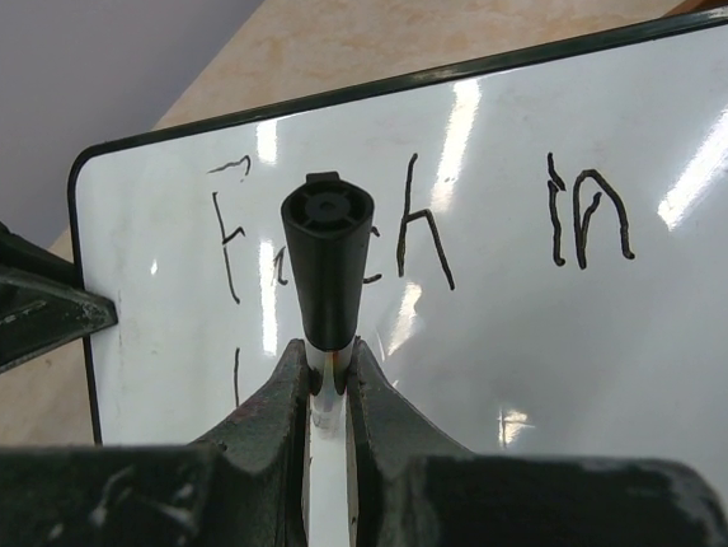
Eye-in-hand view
[request] How far into the scene is the spot at (632, 303), counting from the camera (metres)? Round it. Return JSON.
[reply] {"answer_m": 0.16}
[request] The spot at (236, 195) further away than the spot at (582, 70)? Return JSON.
[reply] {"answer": true}
[request] Tell me whether the spot at (226, 45) is closer to the camera than the spot at (618, 386). Return JSON.
[reply] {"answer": false}
[request] i need the depth for the spot at (614, 78)
In metres, please. Round it. Return JSON.
[reply] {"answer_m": 0.16}
[request] Give me the range from the camera to the spot at (264, 321). In metres, please. Round it. Return JSON.
[reply] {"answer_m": 0.22}
